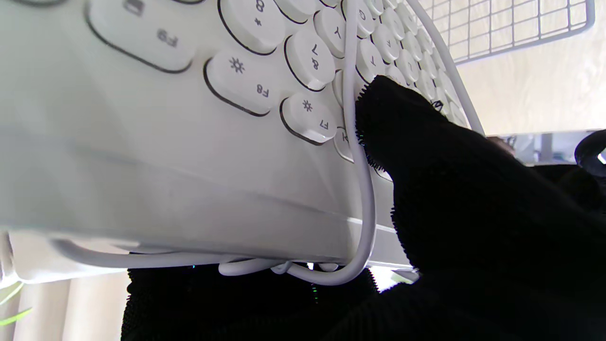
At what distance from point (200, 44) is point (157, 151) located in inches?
1.37

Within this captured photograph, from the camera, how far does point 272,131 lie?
8.5 cm

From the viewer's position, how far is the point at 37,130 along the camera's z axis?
0.164 feet

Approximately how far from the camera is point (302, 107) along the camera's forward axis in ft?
0.301

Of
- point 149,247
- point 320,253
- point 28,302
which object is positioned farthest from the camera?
point 28,302

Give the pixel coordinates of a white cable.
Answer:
(368, 201)

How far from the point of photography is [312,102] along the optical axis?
0.095 meters

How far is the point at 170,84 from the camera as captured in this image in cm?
6.8

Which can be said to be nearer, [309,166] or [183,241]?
[183,241]

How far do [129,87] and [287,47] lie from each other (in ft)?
0.183

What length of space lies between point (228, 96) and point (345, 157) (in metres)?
0.049

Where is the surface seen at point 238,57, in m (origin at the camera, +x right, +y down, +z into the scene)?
(-0.018, -0.036, 0.081)

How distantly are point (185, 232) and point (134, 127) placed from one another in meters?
0.028

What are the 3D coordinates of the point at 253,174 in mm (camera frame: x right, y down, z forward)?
(-12, 1, 77)

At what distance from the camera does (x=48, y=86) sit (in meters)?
0.053

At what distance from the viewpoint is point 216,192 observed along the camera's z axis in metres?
0.069

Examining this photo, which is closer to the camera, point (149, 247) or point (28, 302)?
point (149, 247)

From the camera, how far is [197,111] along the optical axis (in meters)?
0.071
